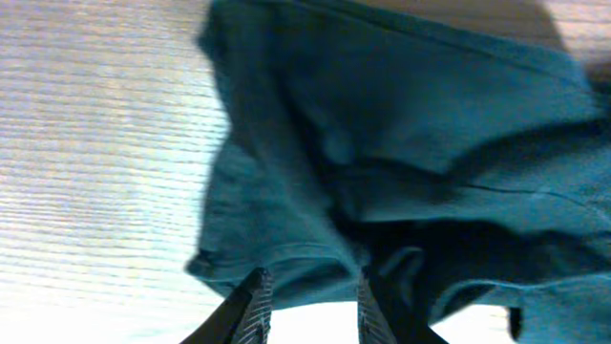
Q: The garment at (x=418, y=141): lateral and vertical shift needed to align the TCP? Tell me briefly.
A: That's 4.7 cm right and 2.7 cm up.
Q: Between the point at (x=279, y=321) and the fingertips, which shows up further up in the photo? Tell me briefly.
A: In the photo, the fingertips appear further up.
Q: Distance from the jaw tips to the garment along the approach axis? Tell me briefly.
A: Estimated 5.1 cm.
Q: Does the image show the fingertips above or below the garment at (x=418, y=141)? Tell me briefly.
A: The fingertips appear below the garment at (x=418, y=141) in the image.
